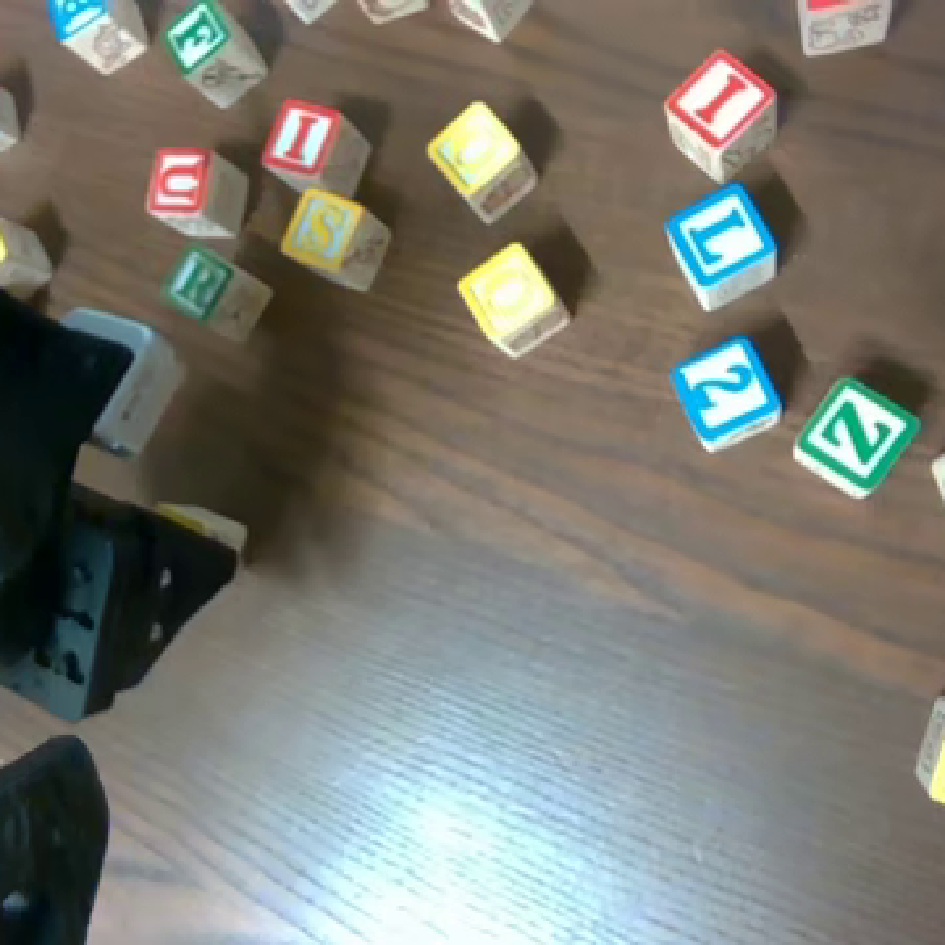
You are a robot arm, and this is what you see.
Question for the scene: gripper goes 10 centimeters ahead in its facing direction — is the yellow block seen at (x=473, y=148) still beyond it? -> yes
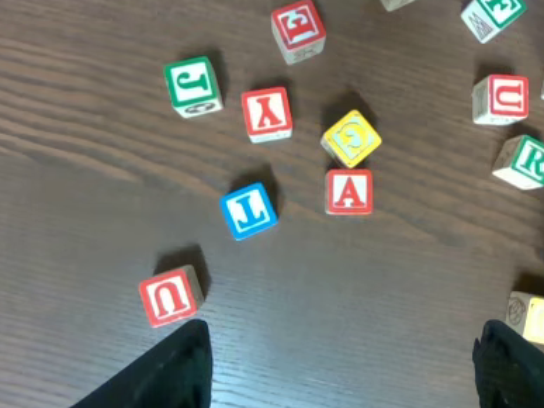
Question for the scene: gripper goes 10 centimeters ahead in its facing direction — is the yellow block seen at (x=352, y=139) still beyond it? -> yes
